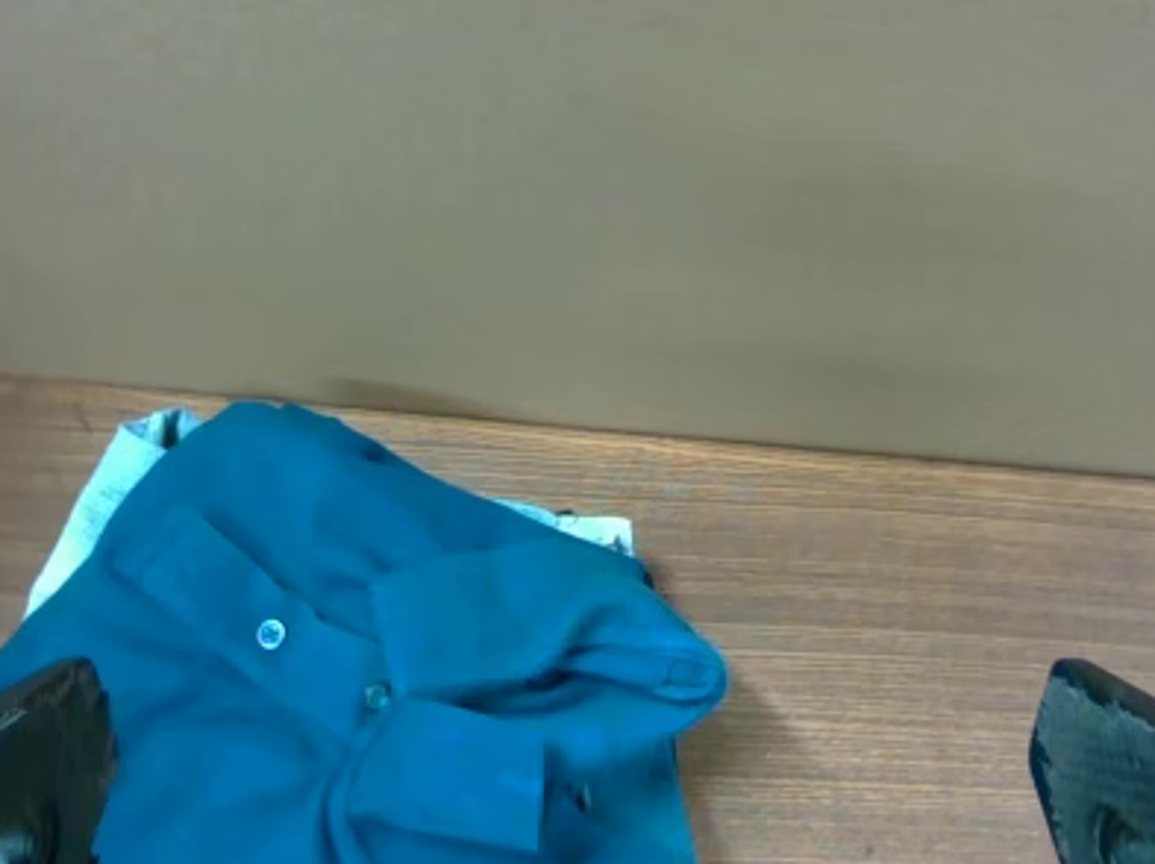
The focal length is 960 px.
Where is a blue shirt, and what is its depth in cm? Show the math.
Position in the image: (412, 677)
Endpoints: (1, 650), (712, 650)
Apparent size = 712 - 1 = 711 px
Physical size ≈ 27.1 cm
Depth = focal length × physical size / apparent size = 960 × 27.1 / 711 = 36.6 cm
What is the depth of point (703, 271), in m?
0.422
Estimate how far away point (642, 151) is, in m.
0.368
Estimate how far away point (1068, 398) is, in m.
0.471
